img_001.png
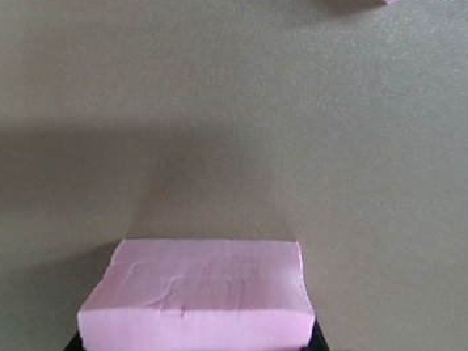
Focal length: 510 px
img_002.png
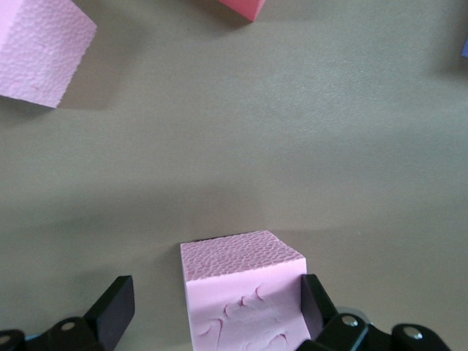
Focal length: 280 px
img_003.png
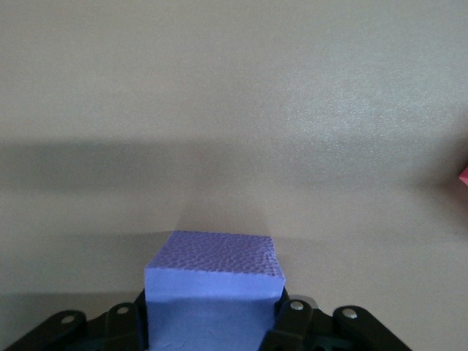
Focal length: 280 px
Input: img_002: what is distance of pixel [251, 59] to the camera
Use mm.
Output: 185 millimetres
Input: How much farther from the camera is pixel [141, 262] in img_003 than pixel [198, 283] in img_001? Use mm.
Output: 33 millimetres
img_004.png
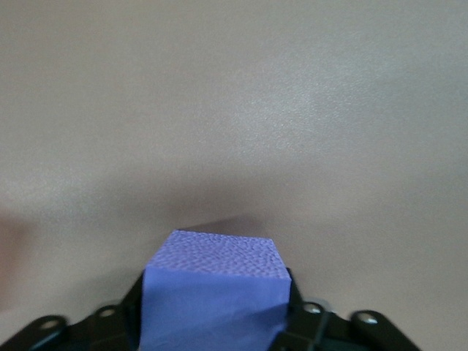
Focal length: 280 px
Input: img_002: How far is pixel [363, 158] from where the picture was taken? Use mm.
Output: 196 millimetres
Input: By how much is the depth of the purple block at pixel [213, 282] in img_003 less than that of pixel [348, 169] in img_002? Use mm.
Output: 82 millimetres
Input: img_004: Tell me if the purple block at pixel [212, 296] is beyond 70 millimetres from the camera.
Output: yes
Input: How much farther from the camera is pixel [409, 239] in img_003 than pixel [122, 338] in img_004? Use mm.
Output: 86 millimetres
